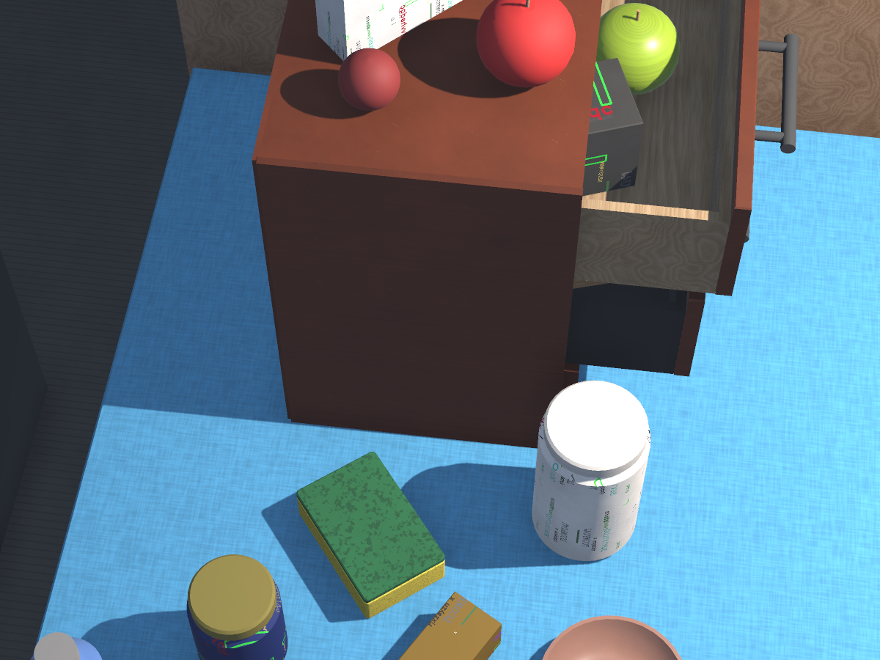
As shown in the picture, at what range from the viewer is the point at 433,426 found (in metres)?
1.529

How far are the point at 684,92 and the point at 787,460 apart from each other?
32.2 cm

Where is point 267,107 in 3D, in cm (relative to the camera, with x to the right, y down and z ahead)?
(-12.0, -15.4, 128.7)

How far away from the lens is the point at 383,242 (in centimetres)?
131.8

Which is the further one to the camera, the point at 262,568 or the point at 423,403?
the point at 423,403

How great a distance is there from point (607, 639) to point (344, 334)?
1.022 ft

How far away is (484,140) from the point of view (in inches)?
50.02

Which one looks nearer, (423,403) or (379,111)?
(379,111)

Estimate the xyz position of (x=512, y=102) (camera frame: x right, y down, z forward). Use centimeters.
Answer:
(5.0, -15.8, 128.9)

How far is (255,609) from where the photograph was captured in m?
1.351

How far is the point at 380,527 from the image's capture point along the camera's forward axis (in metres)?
1.458

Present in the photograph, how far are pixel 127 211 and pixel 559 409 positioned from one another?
4.097 feet

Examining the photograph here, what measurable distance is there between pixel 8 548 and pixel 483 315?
104.6cm

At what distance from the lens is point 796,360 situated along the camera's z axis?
1.584m

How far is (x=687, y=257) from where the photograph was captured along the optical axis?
1307mm

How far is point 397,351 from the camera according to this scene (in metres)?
1.438

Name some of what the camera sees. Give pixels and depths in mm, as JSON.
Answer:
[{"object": "sponge", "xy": [370, 534], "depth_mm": 1455}, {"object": "jar", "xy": [589, 470], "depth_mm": 1357}]

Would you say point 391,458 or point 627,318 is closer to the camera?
point 627,318
